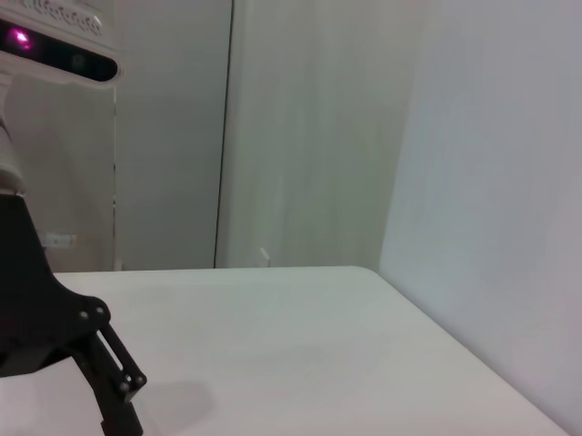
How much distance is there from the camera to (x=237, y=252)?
173.3 cm

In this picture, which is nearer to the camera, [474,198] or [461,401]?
[461,401]

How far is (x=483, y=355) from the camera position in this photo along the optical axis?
0.563 m

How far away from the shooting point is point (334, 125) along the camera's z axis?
3.789ft

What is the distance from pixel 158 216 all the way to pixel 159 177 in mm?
133

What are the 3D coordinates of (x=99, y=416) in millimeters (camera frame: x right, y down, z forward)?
(-143, 143, 403)

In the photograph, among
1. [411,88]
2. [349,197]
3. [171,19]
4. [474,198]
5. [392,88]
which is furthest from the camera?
[171,19]

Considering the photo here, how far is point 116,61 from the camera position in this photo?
342 mm

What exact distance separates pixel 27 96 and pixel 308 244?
88.6cm

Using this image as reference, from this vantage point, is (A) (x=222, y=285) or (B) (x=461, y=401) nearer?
(B) (x=461, y=401)

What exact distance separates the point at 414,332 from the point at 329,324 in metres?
0.094

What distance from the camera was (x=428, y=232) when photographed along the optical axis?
0.638 meters

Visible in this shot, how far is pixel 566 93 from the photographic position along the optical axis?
0.463 m

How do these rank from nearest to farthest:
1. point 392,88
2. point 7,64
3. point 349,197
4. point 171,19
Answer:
point 7,64, point 392,88, point 349,197, point 171,19

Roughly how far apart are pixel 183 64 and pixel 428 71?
1144 millimetres

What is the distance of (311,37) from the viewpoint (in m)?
1.227

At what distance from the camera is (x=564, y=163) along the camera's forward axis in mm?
468

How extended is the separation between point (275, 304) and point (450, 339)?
0.195m

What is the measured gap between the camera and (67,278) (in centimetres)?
60.4

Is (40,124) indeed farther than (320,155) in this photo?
Yes

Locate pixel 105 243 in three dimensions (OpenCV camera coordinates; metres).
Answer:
(-0.610, 0.076, 1.754)

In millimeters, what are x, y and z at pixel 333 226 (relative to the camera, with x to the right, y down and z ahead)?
(77, 15, 1178)

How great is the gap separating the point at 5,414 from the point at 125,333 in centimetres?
13.5
